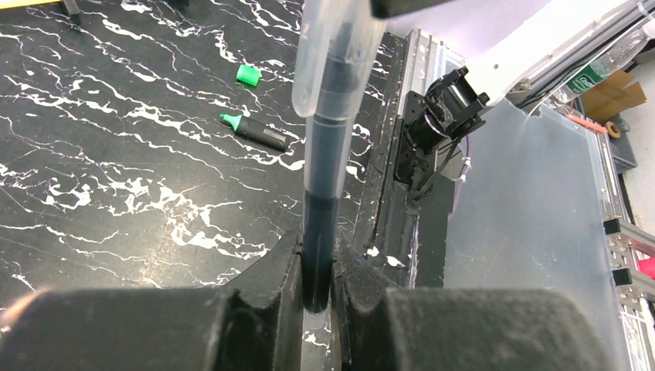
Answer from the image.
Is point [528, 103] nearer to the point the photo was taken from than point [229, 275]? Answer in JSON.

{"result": false}

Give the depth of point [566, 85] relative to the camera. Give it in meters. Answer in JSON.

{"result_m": 0.746}

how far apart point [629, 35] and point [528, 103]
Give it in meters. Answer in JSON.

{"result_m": 0.194}

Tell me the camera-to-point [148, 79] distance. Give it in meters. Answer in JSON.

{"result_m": 0.444}

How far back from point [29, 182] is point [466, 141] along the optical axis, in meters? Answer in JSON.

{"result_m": 0.278}

